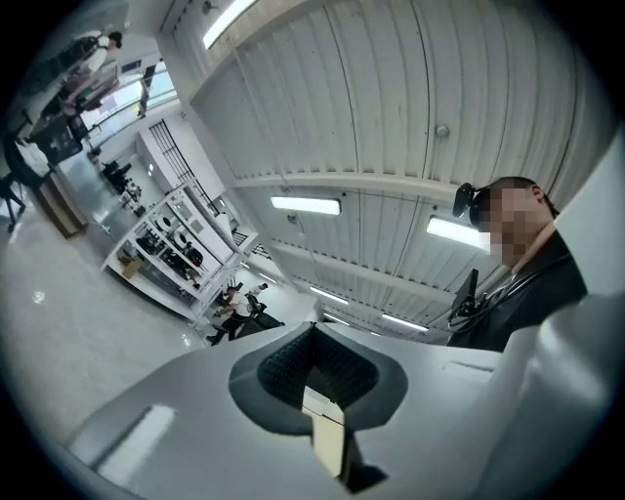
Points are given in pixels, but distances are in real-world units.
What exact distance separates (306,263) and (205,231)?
6.41 m

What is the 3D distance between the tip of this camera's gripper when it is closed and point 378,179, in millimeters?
1698

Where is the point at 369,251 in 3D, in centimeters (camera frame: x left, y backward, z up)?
(-106.9, -257.8, -1.8)

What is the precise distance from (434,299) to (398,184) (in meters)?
2.29

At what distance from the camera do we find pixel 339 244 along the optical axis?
2.90m

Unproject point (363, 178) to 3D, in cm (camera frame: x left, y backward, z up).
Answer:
(-58.6, -149.1, 80.3)

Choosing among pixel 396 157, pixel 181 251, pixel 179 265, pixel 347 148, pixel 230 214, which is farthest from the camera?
pixel 230 214

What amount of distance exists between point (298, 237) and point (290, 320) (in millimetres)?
3666

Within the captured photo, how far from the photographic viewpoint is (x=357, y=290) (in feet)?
12.82

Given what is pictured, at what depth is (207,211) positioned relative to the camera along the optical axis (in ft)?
7.66

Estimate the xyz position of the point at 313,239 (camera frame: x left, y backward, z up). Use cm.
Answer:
(-6.9, -324.7, 23.8)

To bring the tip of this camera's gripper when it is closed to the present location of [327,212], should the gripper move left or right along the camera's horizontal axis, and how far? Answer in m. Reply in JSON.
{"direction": "right", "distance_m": 0.207}

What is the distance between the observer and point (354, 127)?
4.053 ft

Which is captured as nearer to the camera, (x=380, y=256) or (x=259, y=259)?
(x=380, y=256)

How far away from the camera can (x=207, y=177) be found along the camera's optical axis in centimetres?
666.9

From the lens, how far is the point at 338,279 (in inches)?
158.61

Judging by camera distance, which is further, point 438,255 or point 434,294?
point 434,294

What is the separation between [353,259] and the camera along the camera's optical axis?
300.9 cm

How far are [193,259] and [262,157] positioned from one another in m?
2.18

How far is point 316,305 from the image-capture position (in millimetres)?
5820

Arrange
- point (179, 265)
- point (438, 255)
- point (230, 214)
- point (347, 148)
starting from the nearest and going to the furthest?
point (347, 148), point (438, 255), point (179, 265), point (230, 214)

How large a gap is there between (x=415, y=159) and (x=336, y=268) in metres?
2.50

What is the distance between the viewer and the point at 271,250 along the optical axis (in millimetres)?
4473

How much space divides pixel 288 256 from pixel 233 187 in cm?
245.9

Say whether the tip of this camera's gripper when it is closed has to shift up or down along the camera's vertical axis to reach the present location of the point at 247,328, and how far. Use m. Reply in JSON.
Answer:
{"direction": "down", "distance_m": 0.925}

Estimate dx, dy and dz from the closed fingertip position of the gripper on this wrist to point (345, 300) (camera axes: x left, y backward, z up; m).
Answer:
(-0.939, -3.789, -1.323)
